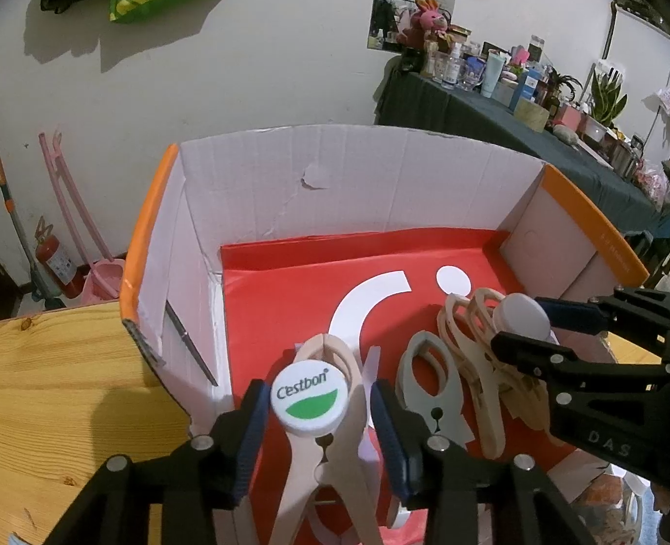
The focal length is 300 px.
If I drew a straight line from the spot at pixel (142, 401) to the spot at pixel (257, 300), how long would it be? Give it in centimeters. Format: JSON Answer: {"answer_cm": 10.4}
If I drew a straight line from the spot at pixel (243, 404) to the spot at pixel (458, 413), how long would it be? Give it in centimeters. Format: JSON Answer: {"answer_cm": 11.4}
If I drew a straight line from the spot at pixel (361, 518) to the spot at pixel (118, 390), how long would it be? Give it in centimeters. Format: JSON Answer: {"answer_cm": 16.8}
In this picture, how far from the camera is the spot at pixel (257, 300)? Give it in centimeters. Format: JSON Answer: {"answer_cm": 19.9}
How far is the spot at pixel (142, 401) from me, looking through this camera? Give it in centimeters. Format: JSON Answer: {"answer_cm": 14.7}
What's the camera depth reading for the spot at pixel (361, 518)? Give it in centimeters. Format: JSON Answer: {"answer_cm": 8.4}
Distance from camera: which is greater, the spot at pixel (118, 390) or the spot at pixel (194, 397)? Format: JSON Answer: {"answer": "spot at pixel (118, 390)"}
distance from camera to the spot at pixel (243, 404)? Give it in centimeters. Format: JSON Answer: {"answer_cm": 9.3}
